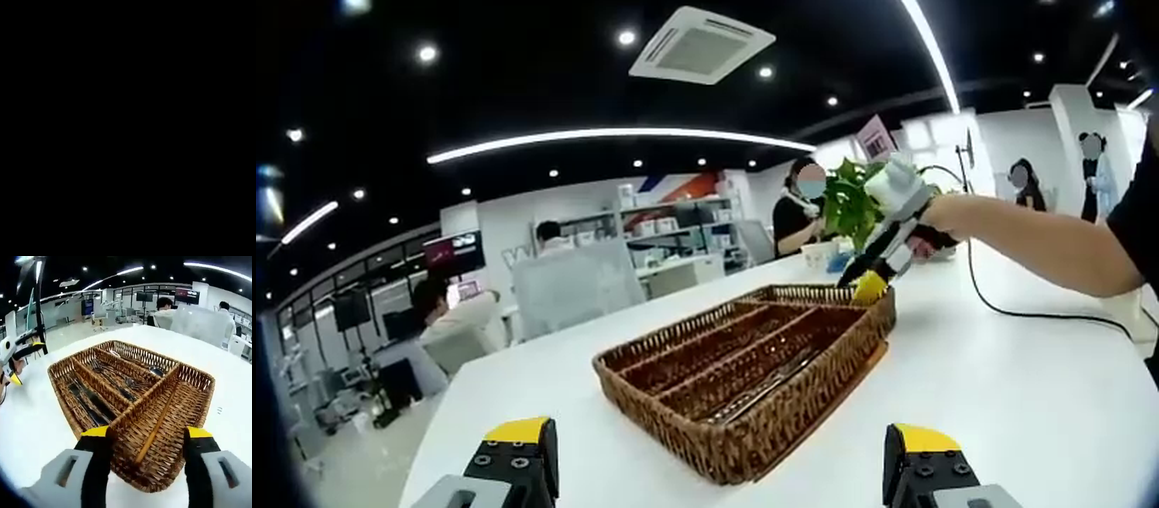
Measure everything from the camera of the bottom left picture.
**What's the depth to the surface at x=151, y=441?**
Roughly 0.15 m.

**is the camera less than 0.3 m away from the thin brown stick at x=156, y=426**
Yes.

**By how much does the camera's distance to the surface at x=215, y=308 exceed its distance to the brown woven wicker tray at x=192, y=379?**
Roughly 2.37 m.

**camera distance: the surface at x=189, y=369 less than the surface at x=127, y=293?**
Yes.

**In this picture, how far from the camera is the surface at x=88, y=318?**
Roughly 4.75 m.

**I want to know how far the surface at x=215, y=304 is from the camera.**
Roughly 2.52 m.

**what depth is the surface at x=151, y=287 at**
Roughly 3.84 m.

